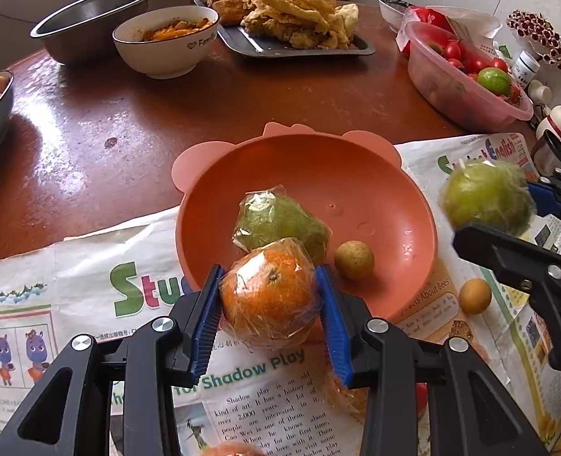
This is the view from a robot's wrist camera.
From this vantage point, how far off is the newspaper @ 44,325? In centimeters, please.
Around 12 centimeters
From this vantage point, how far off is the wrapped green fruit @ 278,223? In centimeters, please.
Around 13 centimeters
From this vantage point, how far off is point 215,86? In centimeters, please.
Around 24 centimeters
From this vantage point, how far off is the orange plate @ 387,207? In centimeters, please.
Around 19 centimeters
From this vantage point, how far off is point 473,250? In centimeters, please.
Around 10 centimeters
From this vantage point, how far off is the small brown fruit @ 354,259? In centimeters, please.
Around 15 centimeters
